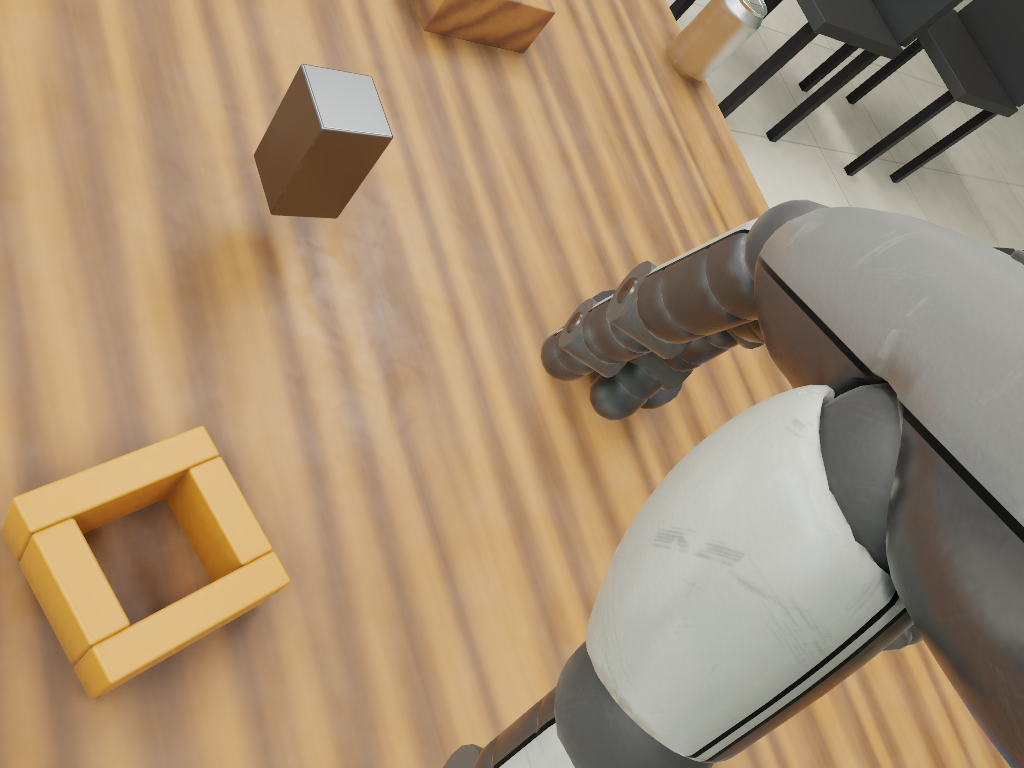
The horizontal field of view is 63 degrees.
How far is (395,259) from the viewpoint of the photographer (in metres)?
0.664

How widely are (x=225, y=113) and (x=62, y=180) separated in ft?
0.467

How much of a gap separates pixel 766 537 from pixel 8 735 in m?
0.440

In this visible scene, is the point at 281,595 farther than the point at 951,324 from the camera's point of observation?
Yes

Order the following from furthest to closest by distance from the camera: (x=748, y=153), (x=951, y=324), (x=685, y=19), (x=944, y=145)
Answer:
(x=944, y=145), (x=685, y=19), (x=748, y=153), (x=951, y=324)

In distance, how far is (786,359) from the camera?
0.310 feet

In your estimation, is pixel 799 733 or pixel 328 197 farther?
pixel 799 733

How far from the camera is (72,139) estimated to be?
1.806 feet

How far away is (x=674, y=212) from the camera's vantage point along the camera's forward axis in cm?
92.9

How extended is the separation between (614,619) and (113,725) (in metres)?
0.421

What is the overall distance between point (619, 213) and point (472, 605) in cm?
46.7

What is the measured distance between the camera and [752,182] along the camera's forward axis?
1066mm

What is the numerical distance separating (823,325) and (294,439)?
492mm

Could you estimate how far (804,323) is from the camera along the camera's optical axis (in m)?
0.090

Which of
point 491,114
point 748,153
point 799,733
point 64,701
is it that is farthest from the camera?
point 748,153

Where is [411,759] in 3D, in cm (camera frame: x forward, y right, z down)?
(49.6, -6.0, 22.3)

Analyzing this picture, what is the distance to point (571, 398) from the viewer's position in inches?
27.83

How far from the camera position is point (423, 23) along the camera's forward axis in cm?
81.5

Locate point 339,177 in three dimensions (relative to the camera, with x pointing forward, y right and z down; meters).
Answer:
(0.542, -0.112, -0.134)

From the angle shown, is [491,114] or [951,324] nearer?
[951,324]

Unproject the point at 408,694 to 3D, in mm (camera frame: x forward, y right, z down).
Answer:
(512, -63, 190)

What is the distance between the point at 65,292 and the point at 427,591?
0.291m

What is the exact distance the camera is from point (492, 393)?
65.9 centimetres
